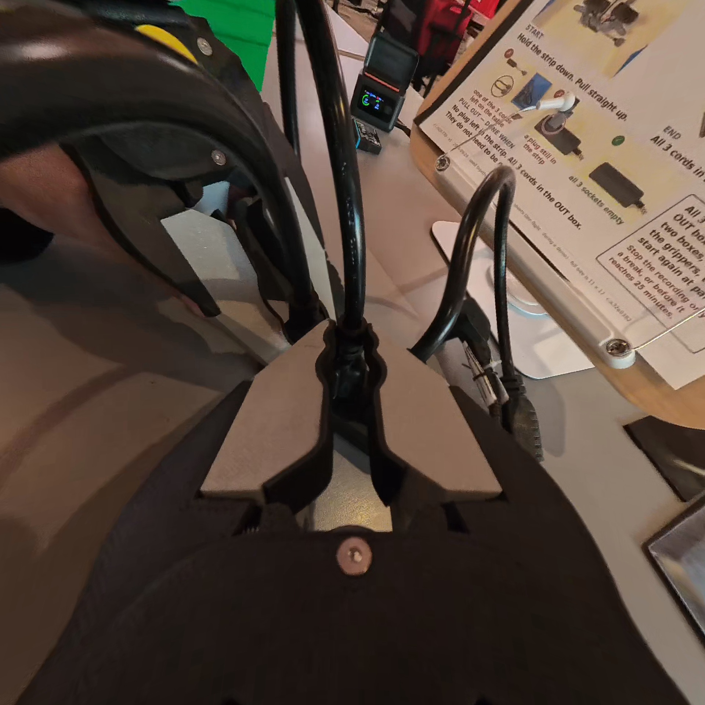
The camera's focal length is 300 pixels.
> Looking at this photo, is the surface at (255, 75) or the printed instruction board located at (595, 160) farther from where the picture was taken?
The surface at (255, 75) is deeper.
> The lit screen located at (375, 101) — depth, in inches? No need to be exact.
Maybe 18 in.
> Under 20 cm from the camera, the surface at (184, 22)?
Yes.
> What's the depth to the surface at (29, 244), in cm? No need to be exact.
19 cm.
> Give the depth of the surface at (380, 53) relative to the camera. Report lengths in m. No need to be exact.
It's about 0.44 m away.
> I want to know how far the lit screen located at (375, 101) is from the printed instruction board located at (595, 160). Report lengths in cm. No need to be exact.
Somewhere around 37 cm.
